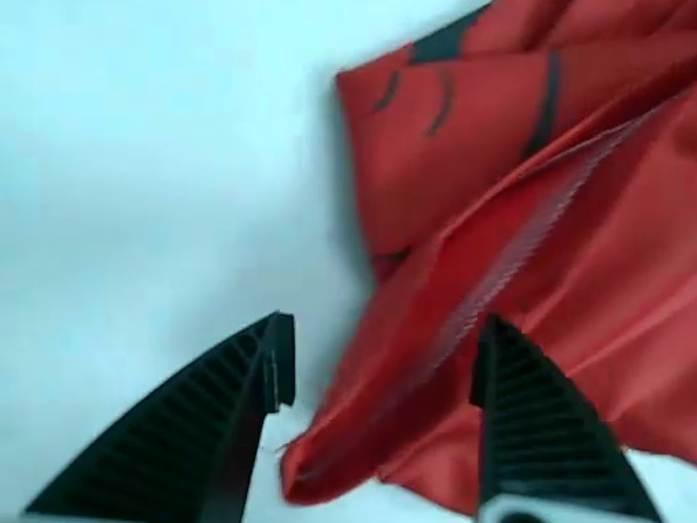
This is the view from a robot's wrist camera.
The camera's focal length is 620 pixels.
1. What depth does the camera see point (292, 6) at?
17.4 centimetres.
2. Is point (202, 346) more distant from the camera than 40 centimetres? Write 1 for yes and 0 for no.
0
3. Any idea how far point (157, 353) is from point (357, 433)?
7.3 centimetres.
